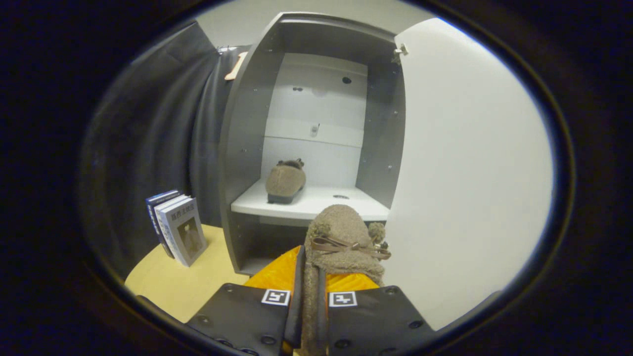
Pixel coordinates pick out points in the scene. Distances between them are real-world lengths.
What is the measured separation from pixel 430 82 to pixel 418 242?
0.349 meters

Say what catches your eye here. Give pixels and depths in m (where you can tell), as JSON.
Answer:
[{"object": "pale tabletop", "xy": [183, 287]}, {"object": "door", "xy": [470, 173]}, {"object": "white shelf", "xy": [316, 203], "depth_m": 0.353}, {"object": "cabinet", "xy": [247, 149], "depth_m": 0.354}]

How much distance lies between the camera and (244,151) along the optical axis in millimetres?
333

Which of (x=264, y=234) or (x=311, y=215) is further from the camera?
(x=264, y=234)

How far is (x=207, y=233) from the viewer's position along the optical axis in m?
0.580

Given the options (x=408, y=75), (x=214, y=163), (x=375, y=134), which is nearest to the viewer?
(x=408, y=75)

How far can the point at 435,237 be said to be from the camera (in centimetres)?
20.0

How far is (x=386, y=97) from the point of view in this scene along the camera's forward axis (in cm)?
38.0

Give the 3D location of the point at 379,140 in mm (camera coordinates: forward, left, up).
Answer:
(438, -171, 149)

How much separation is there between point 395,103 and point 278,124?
1.250ft

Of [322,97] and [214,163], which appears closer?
[322,97]

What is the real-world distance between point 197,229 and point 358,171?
643mm

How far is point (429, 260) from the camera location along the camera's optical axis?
0.644ft

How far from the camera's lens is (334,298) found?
6.1 centimetres

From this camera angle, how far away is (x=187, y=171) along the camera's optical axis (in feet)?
2.234

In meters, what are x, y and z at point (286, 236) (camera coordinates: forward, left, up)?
(0.500, 0.115, -0.197)

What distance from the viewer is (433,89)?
0.637 ft

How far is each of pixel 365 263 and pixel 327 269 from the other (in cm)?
3.0
